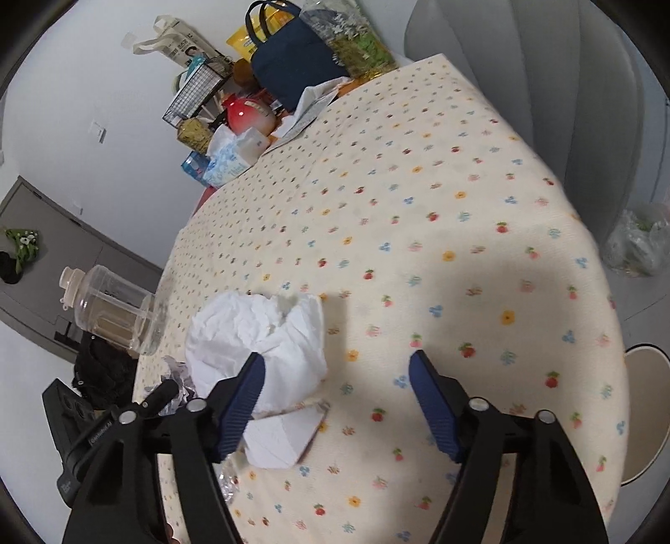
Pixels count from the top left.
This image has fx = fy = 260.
distance from camera to the point at 318,294? Reply in plain English.
Answer: Relative to the camera, the point at 318,294 sits at a depth of 7.4 in.
distance from camera to the point at 366,332? Reply in plain English.
Answer: Relative to the camera, the point at 366,332 sits at a depth of 6.0 in.
distance from camera to the white tissue located at 260,335? Reply in plain English.
Answer: Relative to the camera, the white tissue located at 260,335 sits at a depth of 7.1 in.
distance from camera to the point at 492,389? Reply in plain English.
Answer: Relative to the camera, the point at 492,389 sits at a depth of 3.8 in.
distance from camera to the point at 252,378? Reply in plain English.
Answer: Relative to the camera, the point at 252,378 sits at a depth of 4.0 in.
distance from camera to the point at 511,400? Reply in plain English.
Answer: Relative to the camera, the point at 511,400 sits at a depth of 3.5 in.
How far away does the point at 147,266 sit from the point where this was shot? Reply in plain English.
Answer: Relative to the camera, the point at 147,266 sits at a depth of 61.1 in.
